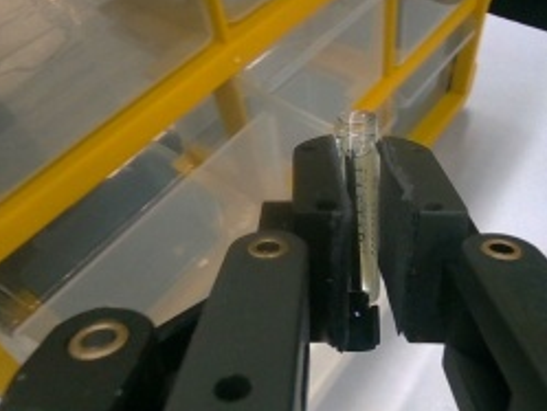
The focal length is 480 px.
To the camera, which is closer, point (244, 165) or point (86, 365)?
point (86, 365)

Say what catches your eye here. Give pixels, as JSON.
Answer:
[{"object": "clear tube", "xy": [361, 203]}]

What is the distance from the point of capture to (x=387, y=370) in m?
0.308

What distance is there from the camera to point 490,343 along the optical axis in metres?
0.065

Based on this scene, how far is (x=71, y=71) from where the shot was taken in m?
0.152

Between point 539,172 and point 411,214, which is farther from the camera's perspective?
point 539,172

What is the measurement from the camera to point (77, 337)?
0.067 m

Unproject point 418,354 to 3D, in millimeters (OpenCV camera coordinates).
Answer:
(98, 101, 310)

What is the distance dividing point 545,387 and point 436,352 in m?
0.281

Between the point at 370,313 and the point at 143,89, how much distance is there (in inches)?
4.49

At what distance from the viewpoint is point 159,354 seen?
0.228ft

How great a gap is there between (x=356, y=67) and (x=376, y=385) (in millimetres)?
200

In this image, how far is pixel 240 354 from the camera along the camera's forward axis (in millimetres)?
59

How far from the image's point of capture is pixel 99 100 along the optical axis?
158mm

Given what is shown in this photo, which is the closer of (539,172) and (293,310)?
(293,310)

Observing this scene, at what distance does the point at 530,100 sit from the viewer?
1.455 ft

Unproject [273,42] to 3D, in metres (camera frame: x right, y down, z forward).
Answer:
(0.001, -0.064, 0.192)

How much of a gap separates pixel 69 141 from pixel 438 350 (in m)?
0.261
